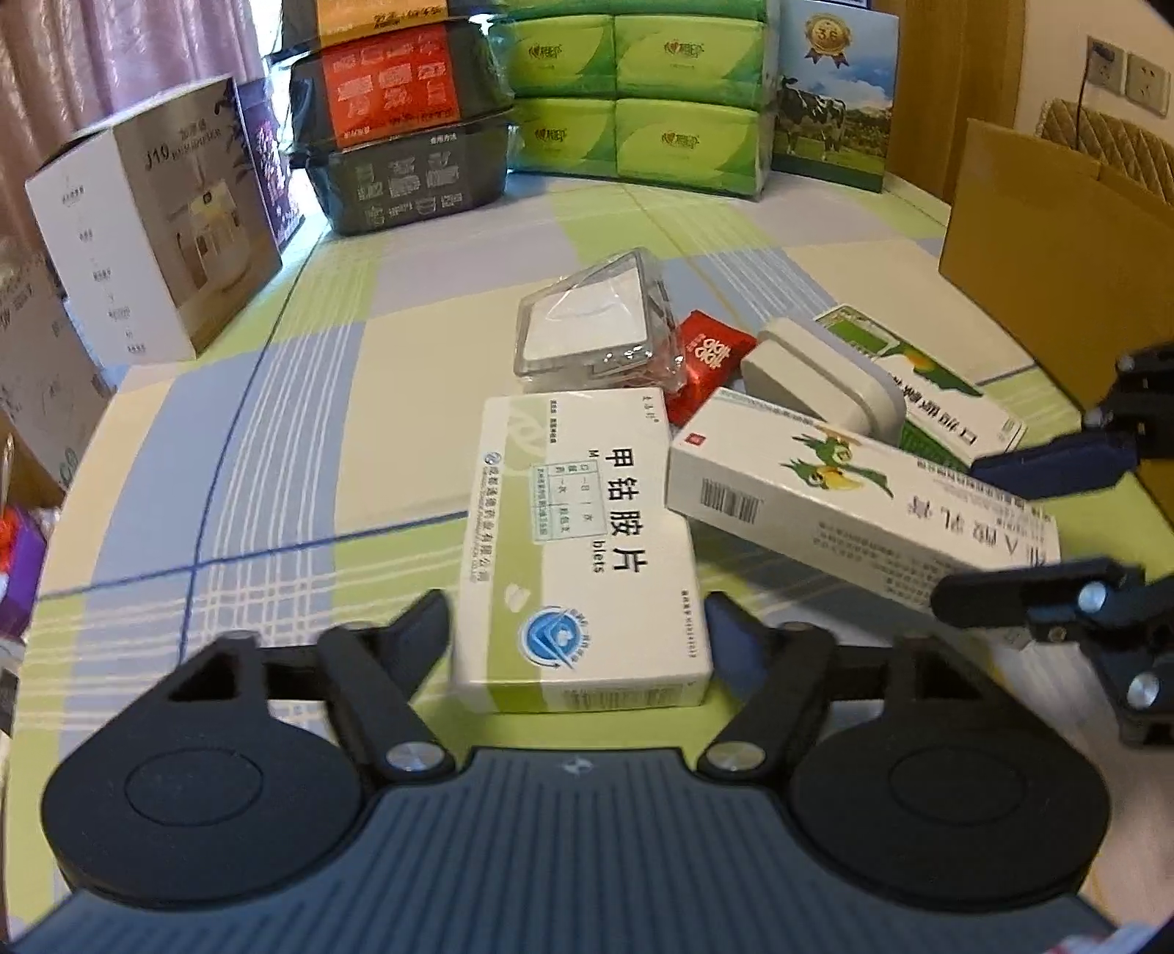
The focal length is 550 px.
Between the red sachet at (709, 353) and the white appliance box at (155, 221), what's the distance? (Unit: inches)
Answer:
13.4 inches
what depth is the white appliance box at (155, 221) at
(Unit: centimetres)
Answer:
24.3 centimetres
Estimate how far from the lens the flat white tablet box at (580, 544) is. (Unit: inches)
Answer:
6.6 inches
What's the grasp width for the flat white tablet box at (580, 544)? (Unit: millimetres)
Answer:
70 millimetres
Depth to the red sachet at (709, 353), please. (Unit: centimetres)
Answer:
23.7 centimetres
